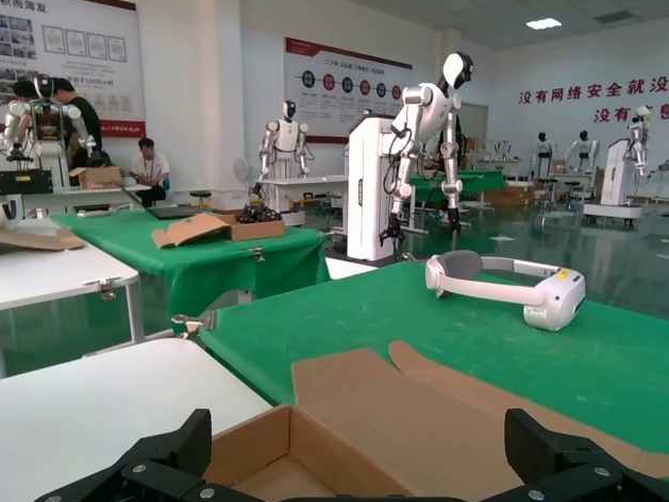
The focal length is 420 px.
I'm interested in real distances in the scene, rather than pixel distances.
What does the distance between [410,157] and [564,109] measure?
6.04 metres

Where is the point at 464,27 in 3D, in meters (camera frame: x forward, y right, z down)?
(6.941, 2.176, -3.757)

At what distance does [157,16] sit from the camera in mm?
5103

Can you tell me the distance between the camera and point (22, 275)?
91.3 centimetres

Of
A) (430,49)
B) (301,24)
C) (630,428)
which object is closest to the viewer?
(630,428)

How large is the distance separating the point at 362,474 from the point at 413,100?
7.064ft

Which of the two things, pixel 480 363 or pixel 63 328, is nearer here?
pixel 480 363

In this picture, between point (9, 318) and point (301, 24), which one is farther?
point (301, 24)

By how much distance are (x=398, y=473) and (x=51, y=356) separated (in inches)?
83.31

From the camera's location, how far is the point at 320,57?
638.4 centimetres

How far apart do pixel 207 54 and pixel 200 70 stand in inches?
9.05

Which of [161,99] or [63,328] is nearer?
[63,328]

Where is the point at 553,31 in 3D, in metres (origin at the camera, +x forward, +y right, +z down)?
(6.713, 3.564, -3.574)

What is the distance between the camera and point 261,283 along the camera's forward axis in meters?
1.21

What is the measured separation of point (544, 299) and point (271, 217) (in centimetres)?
95.2

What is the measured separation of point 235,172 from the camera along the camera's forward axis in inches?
226.07

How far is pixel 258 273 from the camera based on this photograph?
3.924 ft

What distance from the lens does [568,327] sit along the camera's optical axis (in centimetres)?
62.5

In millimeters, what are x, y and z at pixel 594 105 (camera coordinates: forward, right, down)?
(6584, 4142, -2318)

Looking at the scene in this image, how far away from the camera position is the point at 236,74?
557.4 centimetres

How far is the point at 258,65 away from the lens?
5873mm

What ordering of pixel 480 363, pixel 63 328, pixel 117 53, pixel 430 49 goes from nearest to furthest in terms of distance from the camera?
pixel 480 363
pixel 63 328
pixel 117 53
pixel 430 49

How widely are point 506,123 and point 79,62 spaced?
6586 millimetres
